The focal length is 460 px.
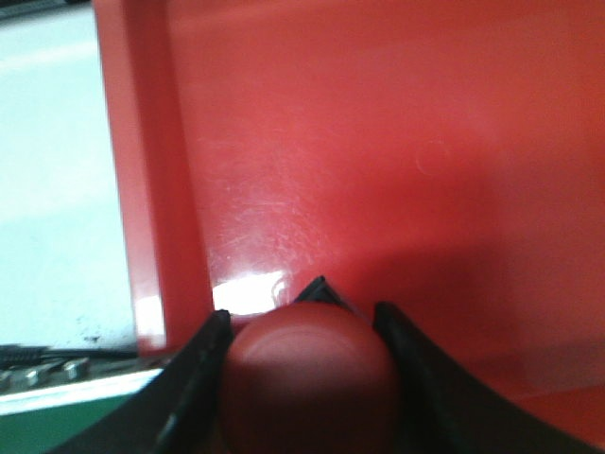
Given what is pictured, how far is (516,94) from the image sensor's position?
214 millimetres

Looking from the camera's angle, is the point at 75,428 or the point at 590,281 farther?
the point at 590,281

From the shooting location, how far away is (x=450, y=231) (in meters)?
0.209

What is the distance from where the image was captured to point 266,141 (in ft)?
0.728

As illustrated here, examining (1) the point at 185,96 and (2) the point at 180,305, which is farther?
(1) the point at 185,96

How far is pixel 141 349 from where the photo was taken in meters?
0.187

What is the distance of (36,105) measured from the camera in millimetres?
233

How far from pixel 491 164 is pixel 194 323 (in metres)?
0.152

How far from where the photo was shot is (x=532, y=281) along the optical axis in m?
0.204

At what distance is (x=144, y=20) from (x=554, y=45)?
194mm

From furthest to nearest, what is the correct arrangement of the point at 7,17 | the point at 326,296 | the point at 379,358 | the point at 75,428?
the point at 7,17 > the point at 326,296 > the point at 75,428 > the point at 379,358

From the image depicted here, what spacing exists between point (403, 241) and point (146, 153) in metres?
0.123

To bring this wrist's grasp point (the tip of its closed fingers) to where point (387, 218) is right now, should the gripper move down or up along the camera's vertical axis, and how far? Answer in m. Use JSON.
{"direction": "up", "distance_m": 0.031}

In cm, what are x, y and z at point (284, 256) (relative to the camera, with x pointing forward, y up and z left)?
(21.4, -1.8, 1.0)

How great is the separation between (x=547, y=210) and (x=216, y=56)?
0.559 feet

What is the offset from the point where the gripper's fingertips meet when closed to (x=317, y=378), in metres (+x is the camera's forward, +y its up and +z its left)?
(-0.033, 0.003, -0.001)

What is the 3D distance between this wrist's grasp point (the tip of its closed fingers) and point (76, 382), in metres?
0.078

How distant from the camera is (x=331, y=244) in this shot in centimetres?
21.4

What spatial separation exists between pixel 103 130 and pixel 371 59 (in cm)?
13.4

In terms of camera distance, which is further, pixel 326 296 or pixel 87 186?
pixel 87 186

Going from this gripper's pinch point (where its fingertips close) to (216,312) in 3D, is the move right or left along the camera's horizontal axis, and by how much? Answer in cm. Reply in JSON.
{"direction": "left", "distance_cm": 2.2}

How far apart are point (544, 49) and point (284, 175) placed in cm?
13.3

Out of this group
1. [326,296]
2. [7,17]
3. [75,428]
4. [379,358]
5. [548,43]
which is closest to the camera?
[379,358]

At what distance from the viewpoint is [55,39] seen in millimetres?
236

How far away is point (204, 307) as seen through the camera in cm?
21.2

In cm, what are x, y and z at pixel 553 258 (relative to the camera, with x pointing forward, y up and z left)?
(20.4, -1.8, -10.9)

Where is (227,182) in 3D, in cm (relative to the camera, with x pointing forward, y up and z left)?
(22.0, 1.7, 3.7)
